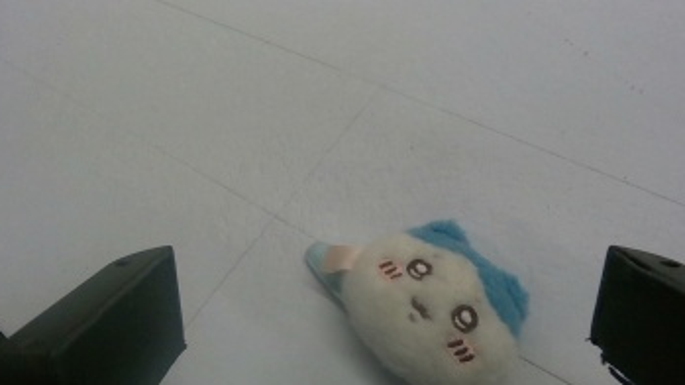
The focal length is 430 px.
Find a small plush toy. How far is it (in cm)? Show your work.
Location: (432, 303)
Edge pixels: (366, 246), (503, 370)
Apparent span = sqrt((503 - 366)^2 + (370 - 246)^2) = 185 px
Actual span ≈ 6.0 cm
Distance from the camera = focal length * actual span / apparent span = 430 * 6.0 / 185 = 13.9 cm
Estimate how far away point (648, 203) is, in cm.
18.2
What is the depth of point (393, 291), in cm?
14.0
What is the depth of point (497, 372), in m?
0.134
